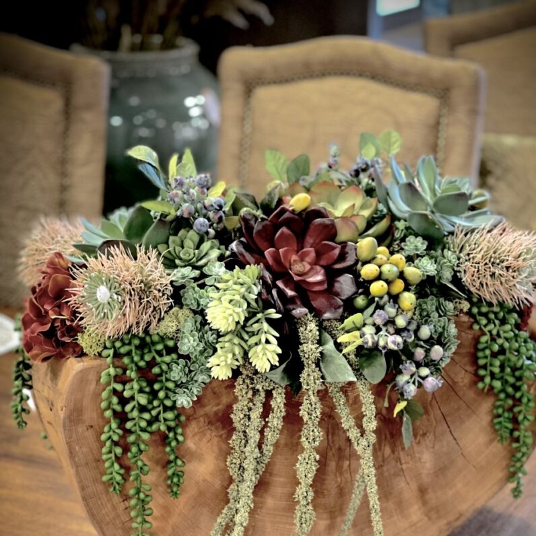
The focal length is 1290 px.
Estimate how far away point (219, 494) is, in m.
1.32
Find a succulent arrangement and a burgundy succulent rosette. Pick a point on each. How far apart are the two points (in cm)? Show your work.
Succulent arrangement: pixel (283, 323), depth ≈ 124.1 cm
Burgundy succulent rosette: pixel (299, 260), depth ≈ 123.6 cm
Offset across the image ≈ 6.2 cm
Depth offset = 124.1 - 123.6 = 0.5 cm
Distance = sqrt(offset across the image^2 + depth offset^2) = sqrt(6.2^2 + 0.5^2) = 6.2 cm
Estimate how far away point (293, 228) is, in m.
1.24
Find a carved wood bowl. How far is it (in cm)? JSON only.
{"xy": [186, 524], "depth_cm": 132.7}
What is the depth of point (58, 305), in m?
1.25
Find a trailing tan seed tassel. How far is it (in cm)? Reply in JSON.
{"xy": [242, 492], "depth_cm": 128.3}
